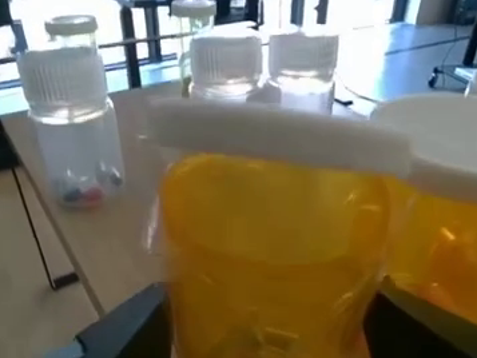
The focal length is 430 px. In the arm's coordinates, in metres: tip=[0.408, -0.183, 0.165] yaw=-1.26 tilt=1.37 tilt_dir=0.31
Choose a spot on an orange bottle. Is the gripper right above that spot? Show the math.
Orange bottle: at (263, 261)
Where the gripper would land: below the image
Error right in the image ≈ -0.004 m
Error up in the image ≈ -0.013 m, after correcting for the viewing angle (in raw pixels, the point is above the landing spot)
Image right, in the arm's axes = (cos(yaw), sin(yaw)) = (cos(-1.26), sin(-1.26)) = (0.306, -0.952)
Image up, in the arm's axes = (-sin(yaw), cos(yaw)) = (0.952, 0.306)
Move = error right * image right + error up * image up = -0.004 * (0.306, -0.952) + (-0.013) * (0.952, 0.306) = (-0.014, 0.000) m
Goal = tip + move = (0.408, -0.183) + (-0.014, 0.000) = (0.394, -0.183) m
Length of the move = sqrt((-0.014)^2 + 0.000^2) = 0.014 m
Lined up (within 0.02 m)? 0.014 < 0.02, so yes
